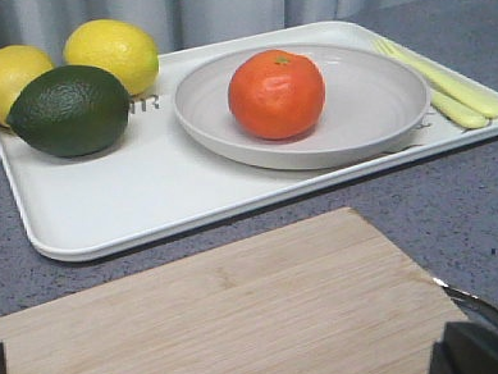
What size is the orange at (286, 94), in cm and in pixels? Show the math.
Actual size ≈ 7.0 cm
Edges: (228, 94), (324, 94)
Apparent size = 324 - 228 = 96 px
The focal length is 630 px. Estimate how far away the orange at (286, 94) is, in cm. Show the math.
Distance = focal length * actual size / apparent size = 630 * 7.0 / 96 = 45.9 cm
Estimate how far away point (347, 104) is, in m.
0.526
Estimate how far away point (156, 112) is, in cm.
53.4
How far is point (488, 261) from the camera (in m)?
0.361
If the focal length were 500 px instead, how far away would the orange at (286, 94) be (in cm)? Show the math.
Distance = focal length * actual size / apparent size = 500 * 7.0 / 96 = 36.5 cm
